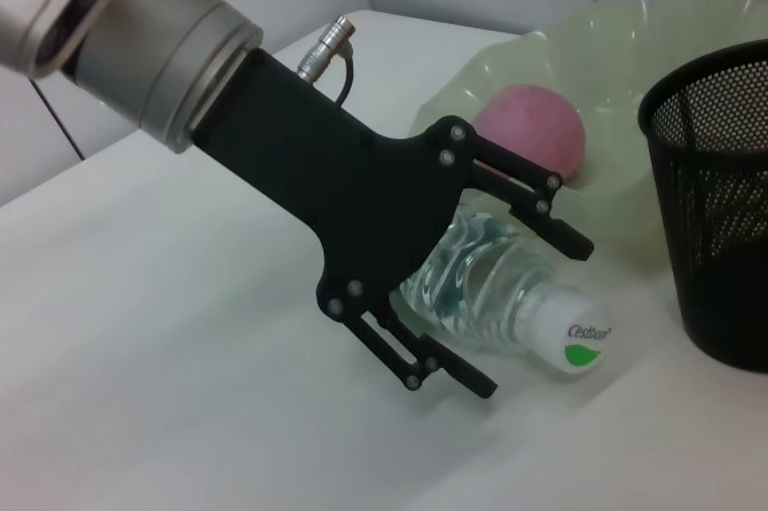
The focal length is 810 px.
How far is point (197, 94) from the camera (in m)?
0.268
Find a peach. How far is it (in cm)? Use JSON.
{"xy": [531, 137], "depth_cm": 42.5}
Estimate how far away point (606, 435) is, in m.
0.320
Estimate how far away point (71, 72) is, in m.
0.268
